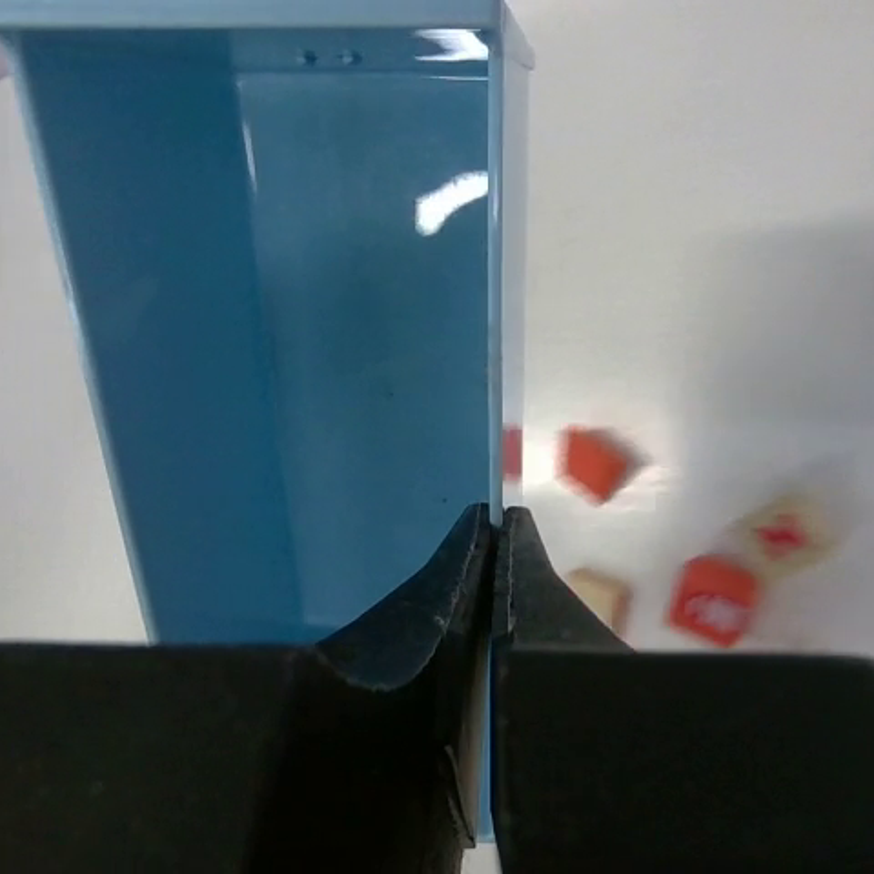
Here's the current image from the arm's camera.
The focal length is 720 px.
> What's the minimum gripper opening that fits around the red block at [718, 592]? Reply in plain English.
The red block at [718, 592] is roughly 0.032 m across.
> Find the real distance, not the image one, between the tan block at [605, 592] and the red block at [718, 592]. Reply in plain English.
Going straight from the tan block at [605, 592] to the red block at [718, 592] covers 0.062 m.
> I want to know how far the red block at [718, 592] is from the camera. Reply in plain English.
The camera is separated from the red block at [718, 592] by 0.299 m.
